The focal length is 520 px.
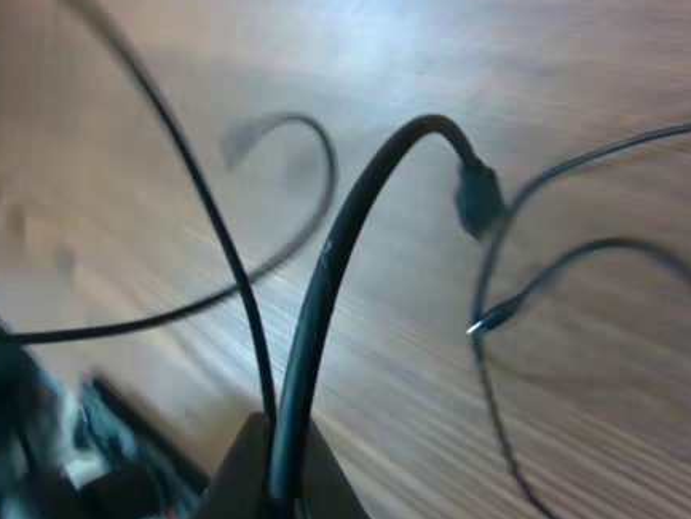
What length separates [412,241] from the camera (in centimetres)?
31.9

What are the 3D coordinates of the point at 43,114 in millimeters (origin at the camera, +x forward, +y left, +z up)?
(548, 344, 166)

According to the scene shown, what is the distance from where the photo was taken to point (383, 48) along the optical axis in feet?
1.027

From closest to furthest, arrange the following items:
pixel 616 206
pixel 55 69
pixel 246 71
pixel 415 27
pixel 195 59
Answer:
pixel 616 206
pixel 415 27
pixel 246 71
pixel 195 59
pixel 55 69

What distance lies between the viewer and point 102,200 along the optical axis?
500mm

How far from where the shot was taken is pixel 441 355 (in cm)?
32.0

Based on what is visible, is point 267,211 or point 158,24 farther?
point 158,24

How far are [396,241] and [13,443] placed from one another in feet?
8.257

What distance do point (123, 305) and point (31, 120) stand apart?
0.265 meters

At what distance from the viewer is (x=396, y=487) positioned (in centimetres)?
34.9

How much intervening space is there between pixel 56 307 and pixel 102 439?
7.21 inches

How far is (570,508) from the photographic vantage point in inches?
11.44

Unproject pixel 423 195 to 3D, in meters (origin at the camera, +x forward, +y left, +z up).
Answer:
(0.311, -0.045, 0.038)

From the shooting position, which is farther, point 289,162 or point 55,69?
point 55,69

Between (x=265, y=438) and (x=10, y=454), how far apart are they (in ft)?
8.954

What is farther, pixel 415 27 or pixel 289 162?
pixel 289 162

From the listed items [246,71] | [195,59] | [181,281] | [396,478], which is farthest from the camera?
[181,281]

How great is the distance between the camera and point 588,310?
273 millimetres

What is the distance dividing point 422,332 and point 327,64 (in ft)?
0.594

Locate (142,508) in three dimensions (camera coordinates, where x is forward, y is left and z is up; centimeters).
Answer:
(43.3, 17.6, -21.6)

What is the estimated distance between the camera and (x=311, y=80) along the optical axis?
34.3 centimetres

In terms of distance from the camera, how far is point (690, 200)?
9.63 inches

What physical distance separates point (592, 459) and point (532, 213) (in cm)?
12.9
